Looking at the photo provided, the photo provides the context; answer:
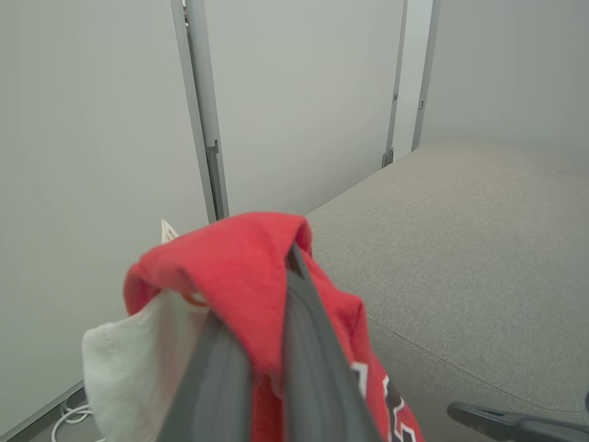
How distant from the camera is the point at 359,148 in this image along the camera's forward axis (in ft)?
4.393

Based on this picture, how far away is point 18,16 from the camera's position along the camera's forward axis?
0.379m

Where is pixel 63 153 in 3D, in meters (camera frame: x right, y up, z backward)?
(-0.398, 0.116, -0.480)

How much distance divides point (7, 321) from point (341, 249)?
1.992 ft

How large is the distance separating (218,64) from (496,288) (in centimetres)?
68.9

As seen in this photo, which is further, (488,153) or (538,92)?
(538,92)

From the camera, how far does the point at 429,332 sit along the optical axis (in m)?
0.407

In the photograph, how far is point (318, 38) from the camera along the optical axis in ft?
2.962

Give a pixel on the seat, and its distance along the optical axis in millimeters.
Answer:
(481, 233), 560 millimeters

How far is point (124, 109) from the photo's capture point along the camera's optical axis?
540 mm

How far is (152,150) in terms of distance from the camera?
1.989 ft

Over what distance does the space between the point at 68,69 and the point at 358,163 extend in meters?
1.138

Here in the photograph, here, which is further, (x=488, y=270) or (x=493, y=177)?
(x=493, y=177)

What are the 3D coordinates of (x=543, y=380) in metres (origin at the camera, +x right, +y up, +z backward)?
(0.278, -0.179, -0.345)

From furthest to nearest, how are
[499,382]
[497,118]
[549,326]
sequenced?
[497,118] → [549,326] → [499,382]

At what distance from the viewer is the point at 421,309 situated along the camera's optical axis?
42.9 cm

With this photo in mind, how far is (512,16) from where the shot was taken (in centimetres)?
104.6

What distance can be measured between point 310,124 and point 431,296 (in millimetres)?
727
